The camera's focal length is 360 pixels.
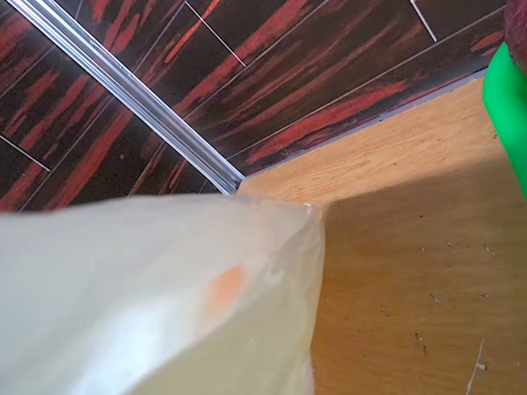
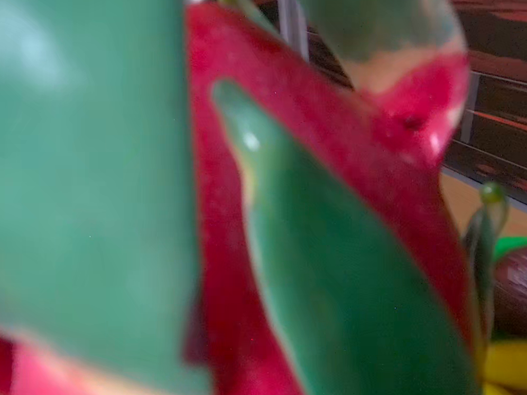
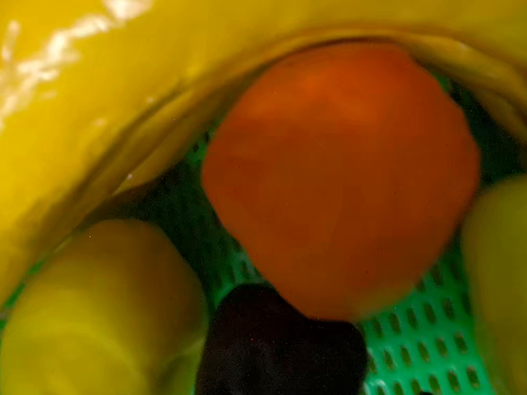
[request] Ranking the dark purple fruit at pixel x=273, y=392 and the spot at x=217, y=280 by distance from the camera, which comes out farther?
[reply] spot at x=217, y=280
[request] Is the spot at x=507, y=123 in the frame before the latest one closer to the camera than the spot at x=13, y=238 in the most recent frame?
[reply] nope
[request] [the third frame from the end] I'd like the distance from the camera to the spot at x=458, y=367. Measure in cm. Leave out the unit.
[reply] 22.7
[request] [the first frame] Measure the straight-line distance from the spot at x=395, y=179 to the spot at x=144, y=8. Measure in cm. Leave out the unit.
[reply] 41.2
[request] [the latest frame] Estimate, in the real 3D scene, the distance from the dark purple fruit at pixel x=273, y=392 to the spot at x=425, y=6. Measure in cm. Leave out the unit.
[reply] 9.0
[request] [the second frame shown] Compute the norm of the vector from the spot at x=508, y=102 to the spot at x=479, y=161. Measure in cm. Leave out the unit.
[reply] 10.4
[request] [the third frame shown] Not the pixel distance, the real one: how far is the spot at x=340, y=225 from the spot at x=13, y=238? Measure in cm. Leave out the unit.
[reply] 7.3
